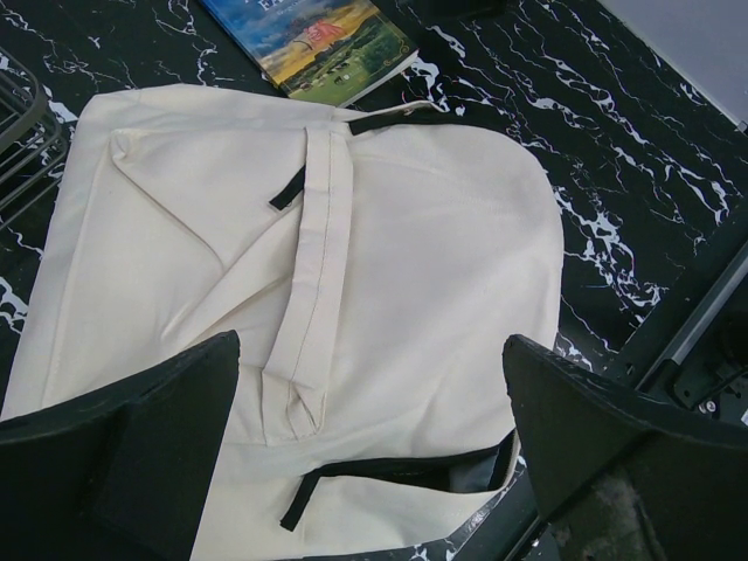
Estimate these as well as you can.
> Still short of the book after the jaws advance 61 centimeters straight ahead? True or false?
false
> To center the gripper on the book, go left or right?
Left for the book.
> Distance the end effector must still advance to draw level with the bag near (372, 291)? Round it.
I'd say 13 centimeters.
